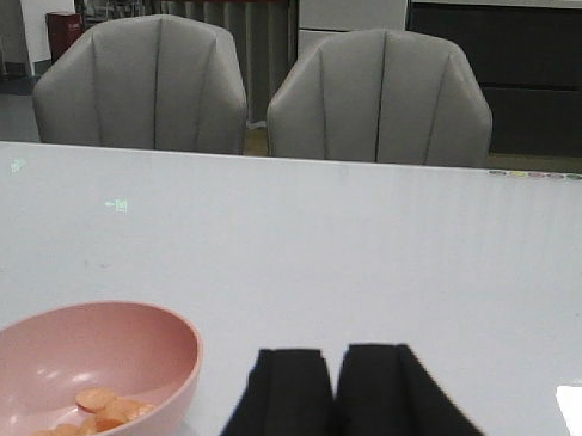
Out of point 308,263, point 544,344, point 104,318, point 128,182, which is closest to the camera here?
point 104,318

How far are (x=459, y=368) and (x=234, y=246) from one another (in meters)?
0.280

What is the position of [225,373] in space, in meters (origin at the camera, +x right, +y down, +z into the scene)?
(-0.047, 0.111, 0.421)

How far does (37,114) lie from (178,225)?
746 mm

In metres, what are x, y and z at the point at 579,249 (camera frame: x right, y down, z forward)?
(0.311, 0.034, 0.617)

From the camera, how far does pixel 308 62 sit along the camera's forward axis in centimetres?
122.5

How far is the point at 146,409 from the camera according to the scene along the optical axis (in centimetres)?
36.8

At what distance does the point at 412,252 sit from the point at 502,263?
91mm

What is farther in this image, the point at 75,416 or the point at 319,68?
the point at 319,68

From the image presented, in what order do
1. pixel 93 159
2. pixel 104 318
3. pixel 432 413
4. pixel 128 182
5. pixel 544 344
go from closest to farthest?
pixel 432 413 → pixel 104 318 → pixel 544 344 → pixel 128 182 → pixel 93 159

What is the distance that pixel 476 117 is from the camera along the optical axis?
112.2 cm

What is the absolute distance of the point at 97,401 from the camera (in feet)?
1.260

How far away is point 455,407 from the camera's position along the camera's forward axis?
8.8cm

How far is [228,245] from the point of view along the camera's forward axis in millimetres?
624

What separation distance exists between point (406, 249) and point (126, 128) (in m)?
0.899

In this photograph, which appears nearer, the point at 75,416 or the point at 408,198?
the point at 75,416

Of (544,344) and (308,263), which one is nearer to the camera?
(544,344)

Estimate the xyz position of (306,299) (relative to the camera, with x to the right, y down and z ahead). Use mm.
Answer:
(14, 73, 521)

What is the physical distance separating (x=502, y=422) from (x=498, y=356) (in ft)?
0.244

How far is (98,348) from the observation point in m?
0.406

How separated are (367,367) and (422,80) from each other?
117.2 cm

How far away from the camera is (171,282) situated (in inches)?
21.66

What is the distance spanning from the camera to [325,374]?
10.4 centimetres
